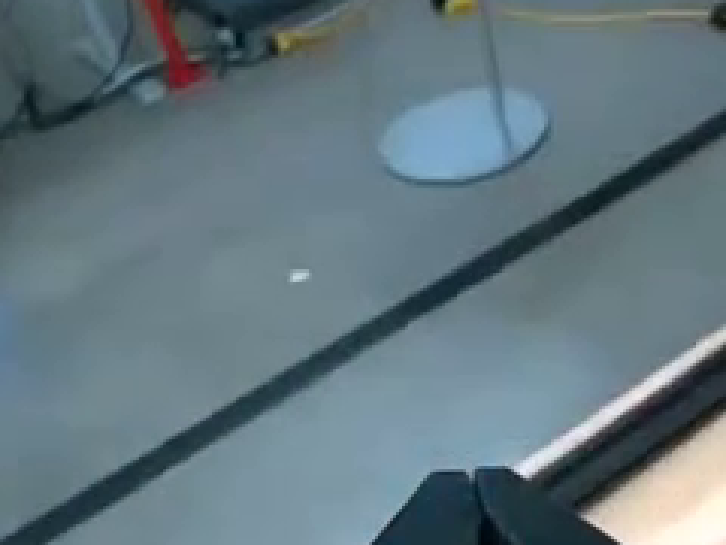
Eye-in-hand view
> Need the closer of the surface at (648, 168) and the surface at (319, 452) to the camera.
surface at (319, 452)
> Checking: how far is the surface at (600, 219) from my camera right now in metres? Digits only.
2.04
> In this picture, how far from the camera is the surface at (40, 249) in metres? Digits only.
2.51
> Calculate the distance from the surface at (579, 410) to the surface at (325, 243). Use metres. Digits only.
0.79
